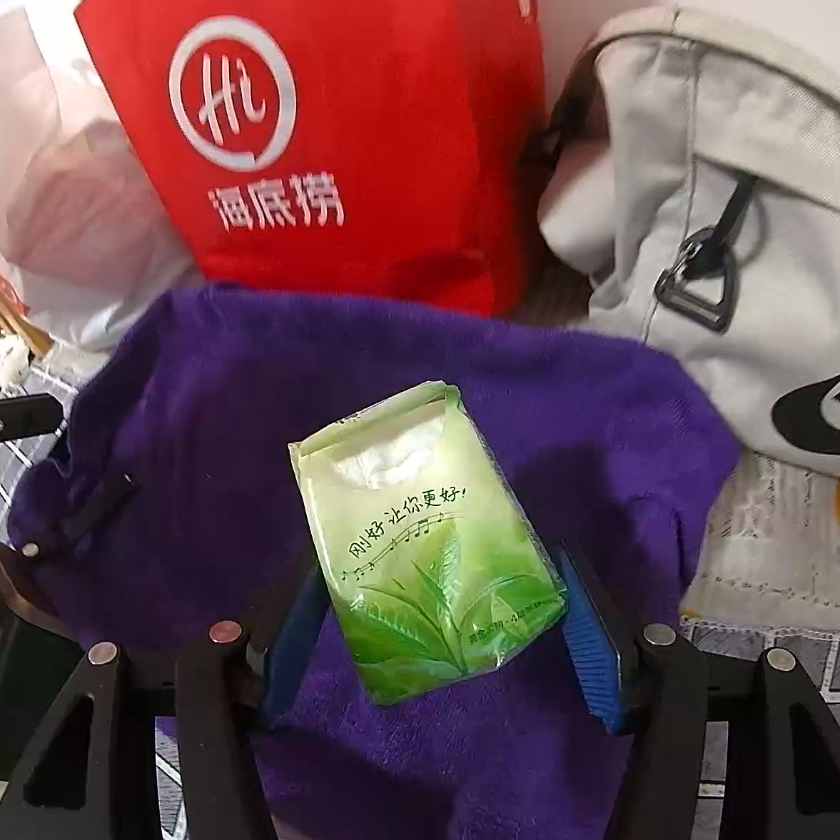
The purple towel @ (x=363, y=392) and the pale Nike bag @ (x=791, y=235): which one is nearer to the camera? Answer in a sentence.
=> That would be the pale Nike bag.
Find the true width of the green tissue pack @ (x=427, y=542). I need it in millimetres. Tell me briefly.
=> About 49 mm.
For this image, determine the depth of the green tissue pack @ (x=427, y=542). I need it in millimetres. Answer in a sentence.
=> The green tissue pack @ (x=427, y=542) sits about 97 mm away.
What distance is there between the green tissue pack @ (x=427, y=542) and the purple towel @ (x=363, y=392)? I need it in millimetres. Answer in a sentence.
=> My estimate is 137 mm.
